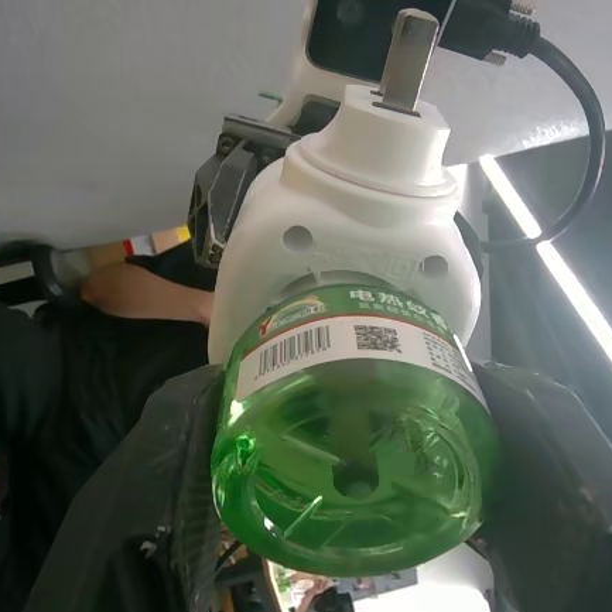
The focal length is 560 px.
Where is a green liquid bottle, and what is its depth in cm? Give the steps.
Location: (355, 448)
Endpoints: (222, 409), (495, 455)
Size in pixels = sqrt((495 - 222)^2 + (455 - 409)^2) = 277 px
Real size ≈ 3.7 cm
Distance from the camera = focal length * real size / size in pixels = 560 * 3.7 / 277 = 7.5 cm
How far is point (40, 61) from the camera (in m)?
0.575
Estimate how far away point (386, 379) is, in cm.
6.9
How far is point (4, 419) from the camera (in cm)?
82.5
